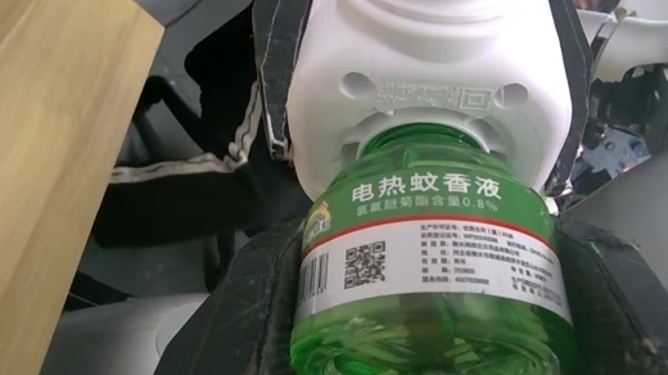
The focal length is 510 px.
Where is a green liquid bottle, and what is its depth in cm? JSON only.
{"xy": [433, 305], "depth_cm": 6.2}
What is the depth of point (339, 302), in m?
0.07
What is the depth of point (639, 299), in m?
0.06
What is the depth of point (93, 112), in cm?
39.4
